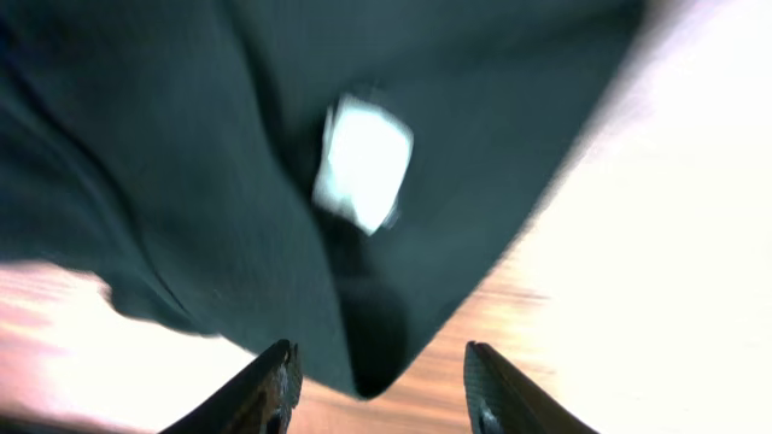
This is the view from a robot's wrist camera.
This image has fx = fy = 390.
**Question:** Give the horizontal offset in the image from the fingertips to the black cloth at <167, 95>. (in centimetres) Positive means left.
**Answer:** +8.3

**Question:** Tool frame: the black cloth at <167, 95>'s up/down offset from the tool axis (centimetres)? Positive means up.
**Answer:** +5.1

**Question:** Still short of the black cloth at <167, 95> after the jaws advance 20 cm straight ahead?
**Answer:** No.

